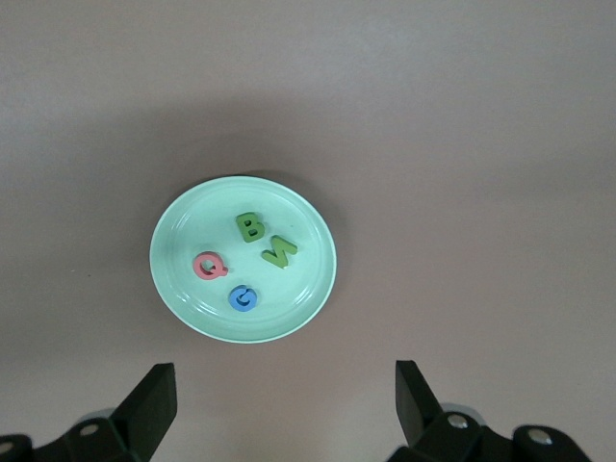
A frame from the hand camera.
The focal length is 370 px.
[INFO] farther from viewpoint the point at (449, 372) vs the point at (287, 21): The point at (449, 372)
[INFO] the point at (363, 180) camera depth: 39.6cm
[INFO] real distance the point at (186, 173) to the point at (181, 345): 21.7cm
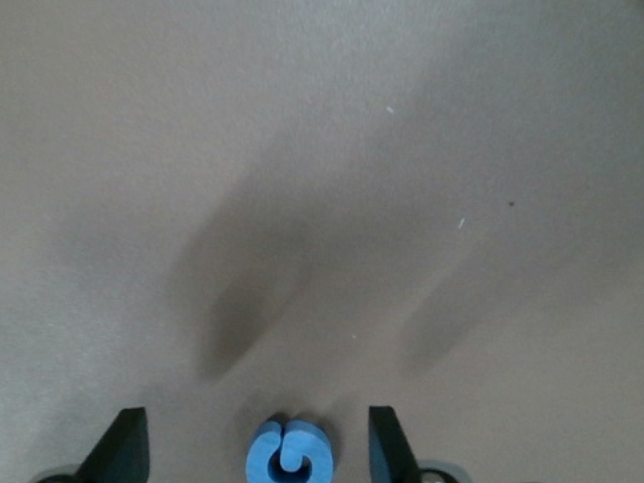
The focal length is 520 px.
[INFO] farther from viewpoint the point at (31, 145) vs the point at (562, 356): The point at (562, 356)
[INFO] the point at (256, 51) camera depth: 16.3cm
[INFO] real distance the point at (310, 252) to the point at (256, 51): 6.8cm
